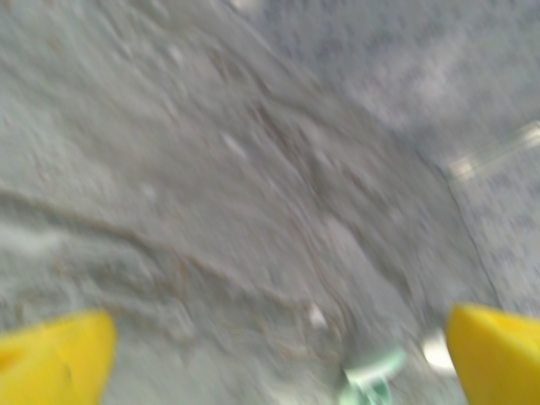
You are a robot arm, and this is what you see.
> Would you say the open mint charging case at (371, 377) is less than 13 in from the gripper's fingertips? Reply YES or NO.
YES
